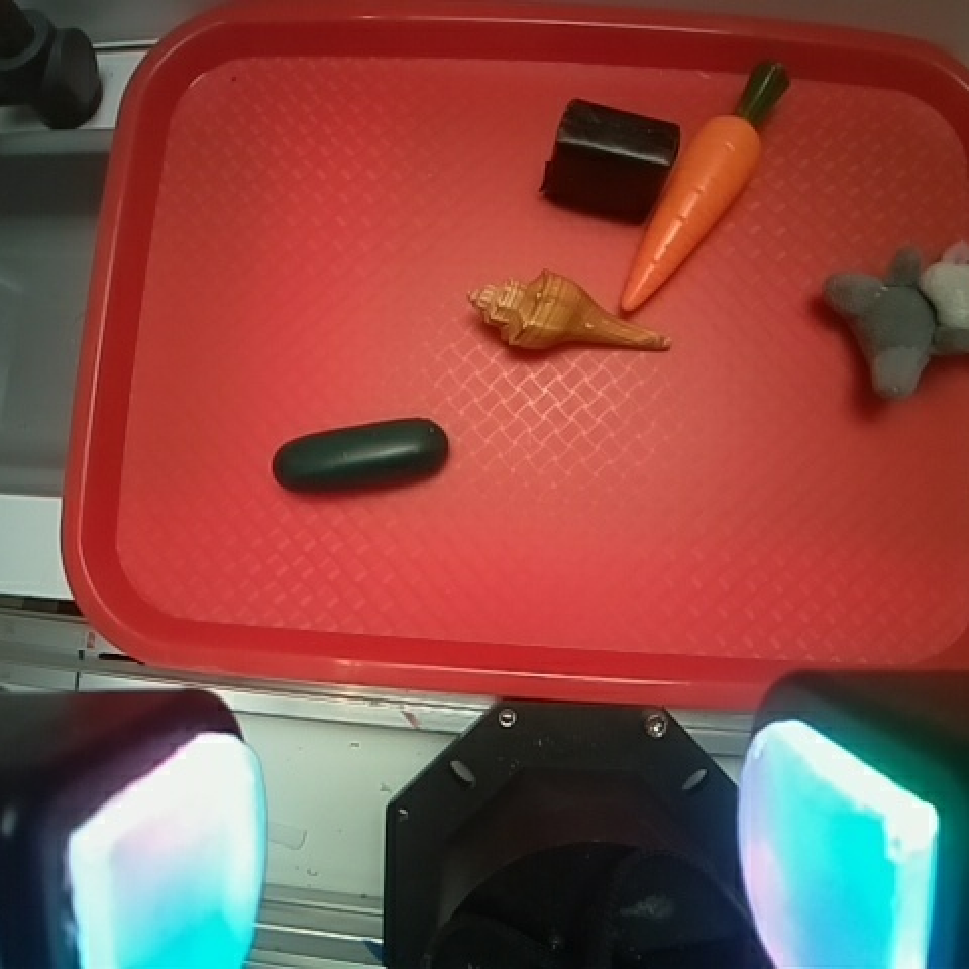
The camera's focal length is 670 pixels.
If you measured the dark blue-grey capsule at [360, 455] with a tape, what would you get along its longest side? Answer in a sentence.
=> A ruler laid along the dark blue-grey capsule at [360, 455] would read about 7.6 centimeters.
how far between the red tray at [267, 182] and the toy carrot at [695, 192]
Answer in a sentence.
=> The 3D distance between the red tray at [267, 182] and the toy carrot at [695, 192] comes to 19.6 centimeters.
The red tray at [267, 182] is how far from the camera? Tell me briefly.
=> The red tray at [267, 182] sits 30.9 centimeters from the camera.
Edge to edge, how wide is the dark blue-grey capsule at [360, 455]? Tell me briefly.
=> The dark blue-grey capsule at [360, 455] is roughly 2.7 centimeters across.
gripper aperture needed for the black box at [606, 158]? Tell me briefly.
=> The black box at [606, 158] measures 4.7 centimeters across.
